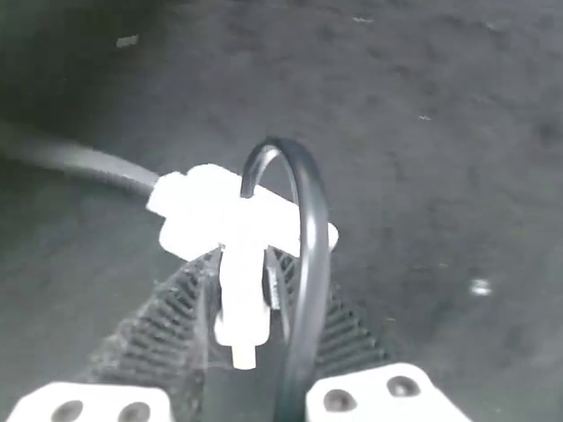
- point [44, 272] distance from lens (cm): 13.3
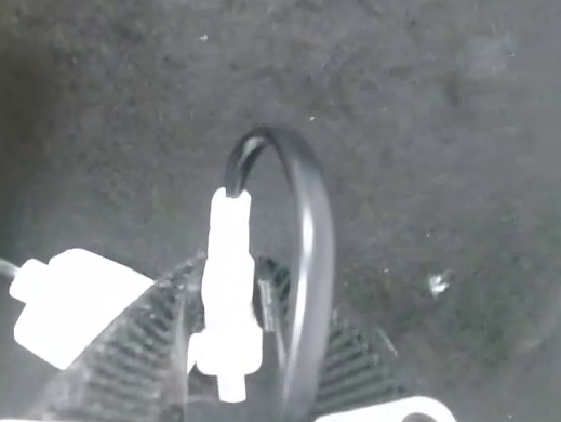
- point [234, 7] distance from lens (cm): 15.4
